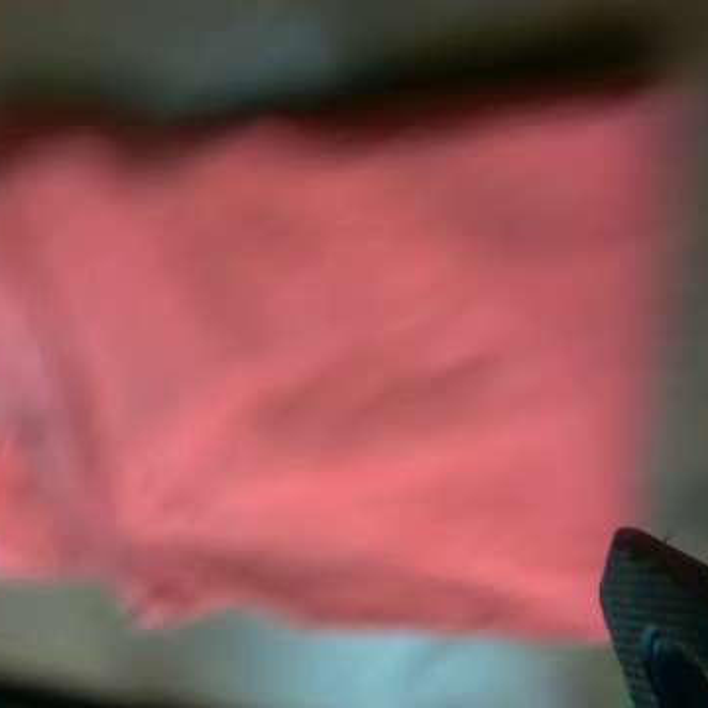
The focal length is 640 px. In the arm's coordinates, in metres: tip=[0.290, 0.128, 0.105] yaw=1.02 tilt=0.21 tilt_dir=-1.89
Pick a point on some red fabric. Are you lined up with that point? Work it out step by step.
Red fabric: pixel (295, 321)
Spot straight below the gripper: (363, 291)
Error right in the image ~ -0.022 m
Error up in the image ~ -0.012 m
Image right, in the arm's axes = (cos(yaw), sin(yaw)) = (cos(1.02), sin(1.02)) = (0.523, 0.852)
Image up, in the arm's axes = (-sin(yaw), cos(yaw)) = (-0.852, 0.523)
Move = error right * image right + error up * image up = -0.022 * (0.523, 0.852) + (-0.012) * (-0.852, 0.523) = (-0.001, -0.025) m
Target = tip + move = (0.290, 0.128) + (-0.001, -0.025) = (0.289, 0.103) m
Length of the move = sqrt((-0.001)**2 + (-0.025)**2) = 0.025 m
Lined up (within 0.02 m)? 0.025 >= 0.02, so no
